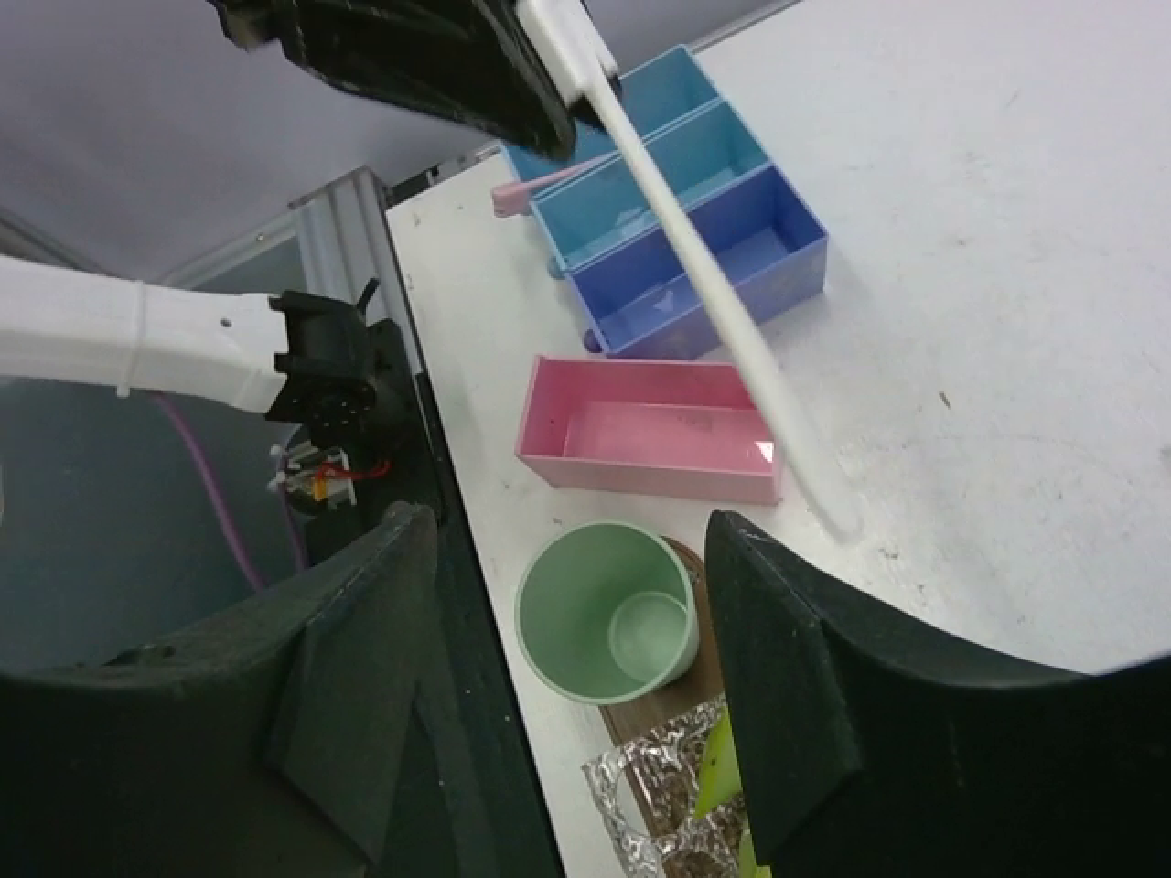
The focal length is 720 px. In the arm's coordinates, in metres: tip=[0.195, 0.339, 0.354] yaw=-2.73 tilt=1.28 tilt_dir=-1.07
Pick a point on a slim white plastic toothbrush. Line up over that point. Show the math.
Slim white plastic toothbrush: pixel (568, 41)
Going straight down, the gripper lands at: (729, 673)
Gap right in the picture ≈ 0.003 m
Gap up in the picture ≈ 0.123 m
Picture right, in the arm's axes = (cos(yaw), sin(yaw)) = (cos(-2.73), sin(-2.73)) = (-0.916, -0.400)
Picture up, in the arm's axes = (-sin(yaw), cos(yaw)) = (0.400, -0.916)
Move = gap right × picture right + gap up × picture up = 0.003 × (-0.916, -0.400) + 0.123 × (0.400, -0.916) = (0.046, -0.114) m
Goal = tip + move = (0.195, 0.339) + (0.046, -0.114) = (0.241, 0.225) m
Distance to move = √(0.046² + (-0.114)²) = 0.123 m
Already lined up (within 0.02 m)? 0.123 ≥ 0.02, so no
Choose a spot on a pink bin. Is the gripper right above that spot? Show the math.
Pink bin: pixel (672, 428)
Going straight down, the gripper lands at: (729, 673)
Gap right in the picture ≈ -0.029 m
Gap up in the picture ≈ 0.172 m
Picture right, in the arm's axes = (cos(yaw), sin(yaw)) = (cos(-2.73), sin(-2.73)) = (-0.916, -0.400)
Picture up, in the arm's axes = (-sin(yaw), cos(yaw)) = (0.400, -0.916)
Move = gap right × picture right + gap up × picture up = -0.029 × (-0.916, -0.400) + 0.172 × (0.400, -0.916) = (0.095, -0.146) m
Goal = tip + move = (0.195, 0.339) + (0.095, -0.146) = (0.290, 0.193) m
Distance to move = √(0.095² + (-0.146)²) = 0.174 m
Lined up (within 0.02 m)? 0.174 ≥ 0.02, so no
